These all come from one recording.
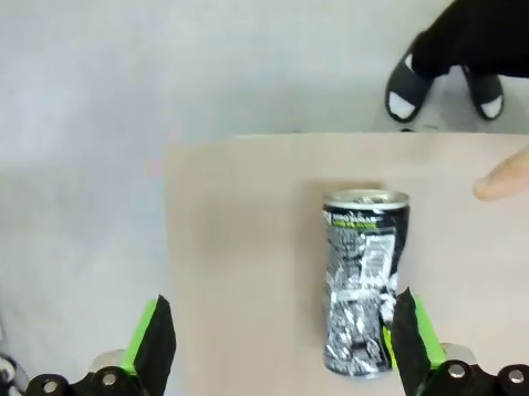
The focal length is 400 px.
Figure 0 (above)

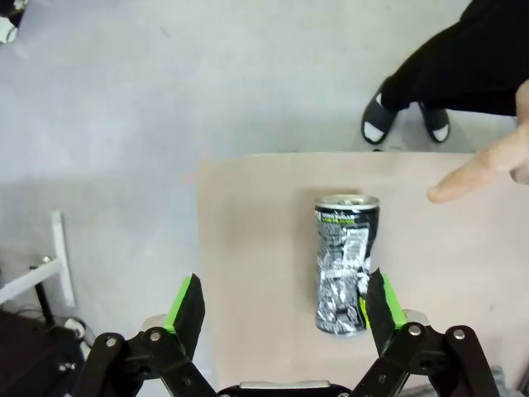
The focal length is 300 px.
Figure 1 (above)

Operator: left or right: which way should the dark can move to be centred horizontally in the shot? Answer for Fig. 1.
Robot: left
